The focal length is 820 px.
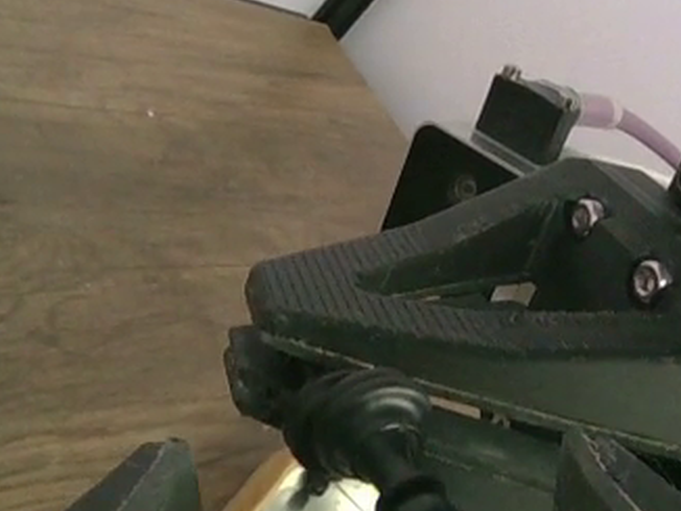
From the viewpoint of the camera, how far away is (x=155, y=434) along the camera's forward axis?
377 mm

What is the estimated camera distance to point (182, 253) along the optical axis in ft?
1.529

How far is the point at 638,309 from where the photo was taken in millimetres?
133

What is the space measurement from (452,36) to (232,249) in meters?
0.411

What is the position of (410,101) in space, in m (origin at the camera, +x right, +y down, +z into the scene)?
(0.072, -0.160, 0.833)

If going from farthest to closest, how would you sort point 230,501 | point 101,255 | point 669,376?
point 101,255, point 230,501, point 669,376

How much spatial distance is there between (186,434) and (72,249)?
0.110 m

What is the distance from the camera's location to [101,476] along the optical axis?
0.347m

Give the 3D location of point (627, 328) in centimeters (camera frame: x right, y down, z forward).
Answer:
(4.2, 1.1, 11.9)

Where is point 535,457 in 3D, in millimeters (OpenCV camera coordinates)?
(30, 31, 128)

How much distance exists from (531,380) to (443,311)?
0.016 m

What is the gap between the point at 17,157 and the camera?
431 mm

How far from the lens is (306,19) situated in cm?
80.3

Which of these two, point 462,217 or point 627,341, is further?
point 462,217

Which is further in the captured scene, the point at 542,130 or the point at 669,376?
the point at 542,130

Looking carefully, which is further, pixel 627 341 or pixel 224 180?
pixel 224 180

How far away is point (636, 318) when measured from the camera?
121 millimetres

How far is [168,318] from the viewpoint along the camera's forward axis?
42.7 centimetres

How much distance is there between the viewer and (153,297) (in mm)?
430

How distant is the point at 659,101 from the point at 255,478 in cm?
48.9

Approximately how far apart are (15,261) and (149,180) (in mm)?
118

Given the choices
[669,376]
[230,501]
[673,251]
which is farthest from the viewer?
[230,501]

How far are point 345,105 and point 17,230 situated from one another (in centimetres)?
38.7
